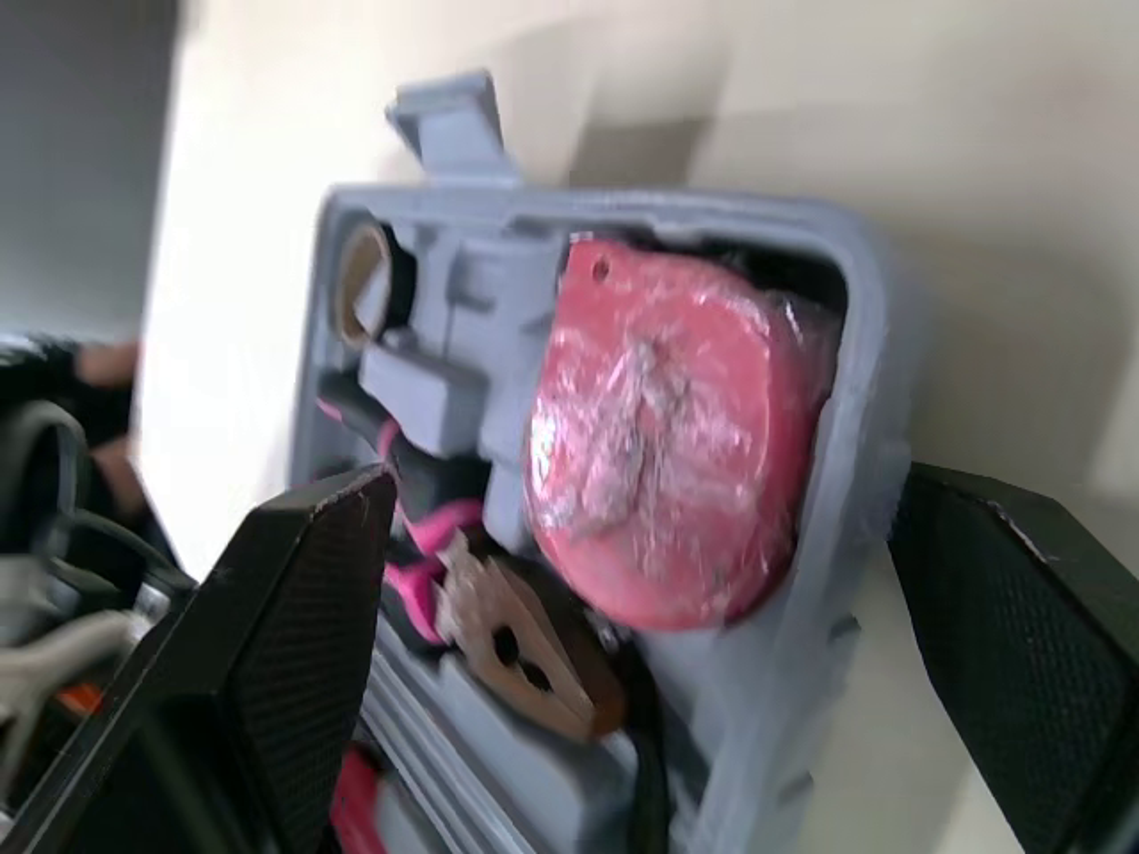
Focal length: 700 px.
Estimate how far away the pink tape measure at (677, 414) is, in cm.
9.7
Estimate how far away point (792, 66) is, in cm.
11.3
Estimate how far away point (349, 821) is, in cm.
18.6
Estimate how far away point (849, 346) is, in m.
0.076
